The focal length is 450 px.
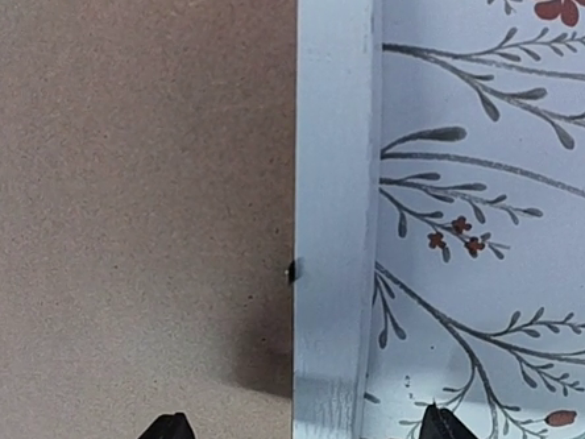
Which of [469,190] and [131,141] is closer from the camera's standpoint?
[469,190]

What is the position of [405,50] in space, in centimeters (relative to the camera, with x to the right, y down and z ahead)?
(2.4, -3.6, 9.1)

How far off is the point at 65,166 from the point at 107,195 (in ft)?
0.060

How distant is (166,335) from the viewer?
0.122 meters

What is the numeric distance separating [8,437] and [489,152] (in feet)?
0.722

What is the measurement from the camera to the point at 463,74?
0.088 m

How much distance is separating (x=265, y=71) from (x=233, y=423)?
0.097 metres

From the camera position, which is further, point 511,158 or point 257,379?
point 257,379

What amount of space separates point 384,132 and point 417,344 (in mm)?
51

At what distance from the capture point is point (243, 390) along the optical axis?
4.65 inches

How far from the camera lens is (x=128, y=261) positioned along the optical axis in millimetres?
121

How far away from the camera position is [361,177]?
96 mm

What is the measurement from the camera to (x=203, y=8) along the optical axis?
0.101 meters

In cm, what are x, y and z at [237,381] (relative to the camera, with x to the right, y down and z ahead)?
(-1.5, 4.5, 11.8)

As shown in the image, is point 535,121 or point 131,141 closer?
point 535,121

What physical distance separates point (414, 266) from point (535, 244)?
2.9cm

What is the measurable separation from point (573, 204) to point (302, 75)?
0.220 ft

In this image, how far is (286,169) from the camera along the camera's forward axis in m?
0.102

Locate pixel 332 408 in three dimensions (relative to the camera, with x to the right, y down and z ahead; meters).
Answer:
(0.010, 0.049, 0.110)

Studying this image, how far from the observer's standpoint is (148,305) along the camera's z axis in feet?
0.398

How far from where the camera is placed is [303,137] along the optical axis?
0.324 ft
